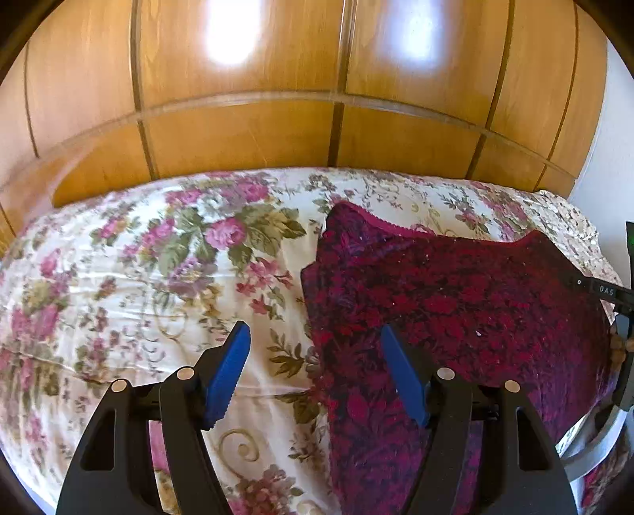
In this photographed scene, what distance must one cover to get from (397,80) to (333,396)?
1.710ft

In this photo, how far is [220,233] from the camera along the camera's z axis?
295 millimetres

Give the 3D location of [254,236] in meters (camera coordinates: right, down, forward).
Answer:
(-0.079, -0.034, 0.295)

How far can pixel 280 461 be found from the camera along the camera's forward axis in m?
0.136

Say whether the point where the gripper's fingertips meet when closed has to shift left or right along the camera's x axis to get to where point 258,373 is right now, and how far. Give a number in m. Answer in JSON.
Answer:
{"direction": "left", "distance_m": 0.049}

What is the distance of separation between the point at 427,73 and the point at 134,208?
60.9 cm

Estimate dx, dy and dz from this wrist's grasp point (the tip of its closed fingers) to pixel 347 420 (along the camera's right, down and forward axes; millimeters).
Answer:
(15, 45, -25)

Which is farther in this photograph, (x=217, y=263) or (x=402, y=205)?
(x=402, y=205)

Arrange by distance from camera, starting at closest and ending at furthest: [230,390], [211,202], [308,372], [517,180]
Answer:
[230,390]
[308,372]
[211,202]
[517,180]

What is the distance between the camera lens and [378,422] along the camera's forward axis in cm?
10.3

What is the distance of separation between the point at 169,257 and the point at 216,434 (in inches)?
8.39

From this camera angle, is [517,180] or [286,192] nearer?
[286,192]

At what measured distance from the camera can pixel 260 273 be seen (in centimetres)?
26.2

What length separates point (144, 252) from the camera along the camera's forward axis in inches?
10.41

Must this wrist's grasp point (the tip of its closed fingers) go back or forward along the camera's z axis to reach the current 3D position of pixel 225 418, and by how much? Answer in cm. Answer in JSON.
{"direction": "forward", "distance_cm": 2.4}

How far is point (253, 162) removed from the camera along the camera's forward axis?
465 millimetres

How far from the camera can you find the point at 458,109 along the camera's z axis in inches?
16.09

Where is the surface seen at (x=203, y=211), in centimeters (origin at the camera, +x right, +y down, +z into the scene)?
(-16.3, -7.5, 31.7)

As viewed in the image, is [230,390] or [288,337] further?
[288,337]

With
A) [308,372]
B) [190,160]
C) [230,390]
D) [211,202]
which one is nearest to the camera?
[230,390]

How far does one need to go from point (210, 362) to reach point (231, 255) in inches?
8.26

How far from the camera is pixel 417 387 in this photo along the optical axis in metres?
0.071

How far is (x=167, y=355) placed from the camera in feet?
0.605

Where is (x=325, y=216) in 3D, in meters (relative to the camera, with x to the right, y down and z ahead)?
(0.011, -0.065, 0.328)

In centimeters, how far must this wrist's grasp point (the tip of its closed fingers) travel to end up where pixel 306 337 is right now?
8.9

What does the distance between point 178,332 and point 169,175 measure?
1.317 ft

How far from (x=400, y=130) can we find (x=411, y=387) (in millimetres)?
523
